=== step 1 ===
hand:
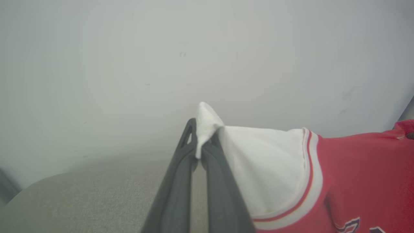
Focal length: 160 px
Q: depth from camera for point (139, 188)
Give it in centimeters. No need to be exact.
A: roughly 33 centimeters
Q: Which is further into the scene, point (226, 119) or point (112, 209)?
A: point (226, 119)
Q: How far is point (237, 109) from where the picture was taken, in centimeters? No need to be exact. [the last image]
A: roughly 59 centimeters
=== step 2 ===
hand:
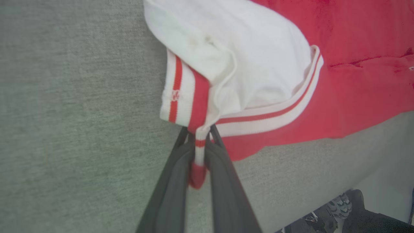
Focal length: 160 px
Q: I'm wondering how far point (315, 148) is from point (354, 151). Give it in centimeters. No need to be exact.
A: roughly 8 centimeters
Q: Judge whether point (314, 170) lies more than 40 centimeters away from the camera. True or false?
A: false
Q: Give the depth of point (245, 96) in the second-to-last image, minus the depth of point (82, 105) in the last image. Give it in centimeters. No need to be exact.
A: 47 centimeters
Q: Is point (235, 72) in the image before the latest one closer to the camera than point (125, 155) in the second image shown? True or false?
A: false
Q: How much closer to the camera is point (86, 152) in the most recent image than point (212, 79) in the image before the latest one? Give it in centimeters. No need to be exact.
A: 43 centimeters
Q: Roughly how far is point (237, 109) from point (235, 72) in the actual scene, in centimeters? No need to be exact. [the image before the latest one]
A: roughly 14 centimeters
